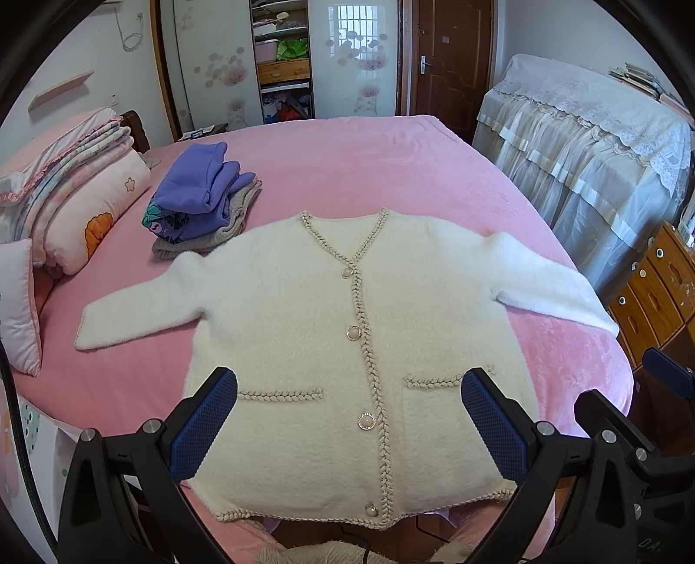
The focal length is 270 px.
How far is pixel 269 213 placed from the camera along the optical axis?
0.657 meters

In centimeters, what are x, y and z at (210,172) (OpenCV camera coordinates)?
(-34.2, -30.8, 56.1)

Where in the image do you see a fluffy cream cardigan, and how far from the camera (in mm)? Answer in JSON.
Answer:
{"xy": [304, 330], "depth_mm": 408}

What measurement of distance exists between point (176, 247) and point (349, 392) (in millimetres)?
534

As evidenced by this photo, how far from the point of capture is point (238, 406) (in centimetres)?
32.6

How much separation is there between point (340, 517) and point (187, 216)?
68.8 cm

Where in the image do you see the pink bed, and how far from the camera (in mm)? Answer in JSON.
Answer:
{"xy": [369, 165], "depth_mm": 819}

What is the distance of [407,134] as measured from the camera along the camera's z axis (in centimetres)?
106.3

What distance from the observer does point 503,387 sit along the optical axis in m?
0.330

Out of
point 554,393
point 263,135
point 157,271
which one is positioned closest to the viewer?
point 554,393

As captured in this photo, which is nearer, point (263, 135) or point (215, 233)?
point (215, 233)

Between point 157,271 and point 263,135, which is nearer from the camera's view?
point 157,271

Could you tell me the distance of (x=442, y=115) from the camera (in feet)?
7.698

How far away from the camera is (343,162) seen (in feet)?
2.798

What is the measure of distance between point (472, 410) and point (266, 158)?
1102mm

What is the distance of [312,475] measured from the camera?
0.280 meters

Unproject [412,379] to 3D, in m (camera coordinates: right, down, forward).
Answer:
(0.092, 0.117, 0.346)

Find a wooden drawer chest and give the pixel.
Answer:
(660, 291)

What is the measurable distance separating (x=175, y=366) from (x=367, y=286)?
0.363m

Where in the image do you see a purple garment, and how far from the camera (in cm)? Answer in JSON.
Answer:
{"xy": [200, 195], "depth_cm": 48.2}

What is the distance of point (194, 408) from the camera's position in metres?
0.075
